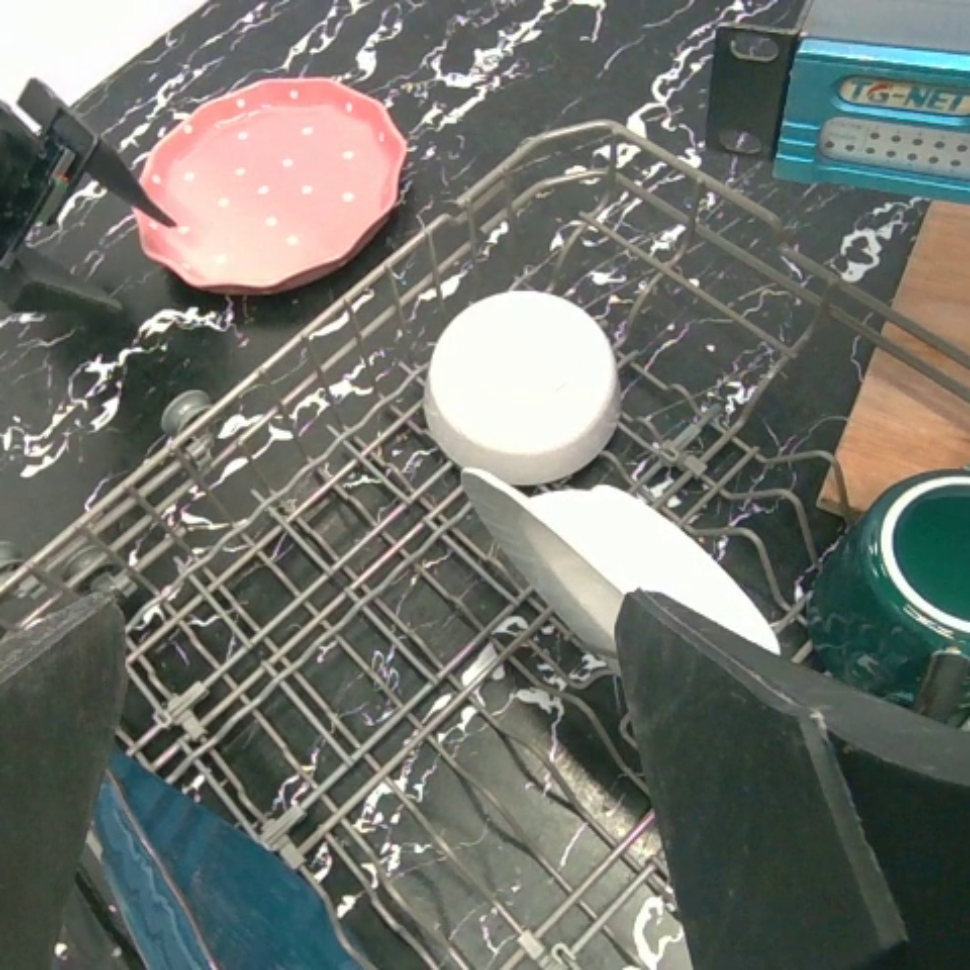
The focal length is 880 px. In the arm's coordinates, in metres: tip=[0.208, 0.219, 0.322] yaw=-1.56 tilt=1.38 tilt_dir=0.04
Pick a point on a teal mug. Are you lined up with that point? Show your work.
Teal mug: pixel (952, 576)
Spot straight below the gripper: (496, 840)
Offset right in the picture ~ 0.192 m
Offset up in the picture ~ 0.077 m
Picture right, in the arm's axes = (cos(yaw), sin(yaw)) = (cos(-1.56), sin(-1.56)) = (0.011, -1.000)
Picture up, in the arm's axes = (-sin(yaw), cos(yaw)) = (1.000, 0.011)
Move = offset right * picture right + offset up * picture up = 0.192 * (0.011, -1.000) + 0.077 * (1.000, 0.011) = (0.079, -0.191) m
Goal = tip + move = (0.208, 0.219) + (0.079, -0.191) = (0.287, 0.028) m
Distance to move = sqrt(0.079**2 + (-0.191)**2) = 0.207 m
Lined up (within 0.02 m)? 0.207 >= 0.02, so no
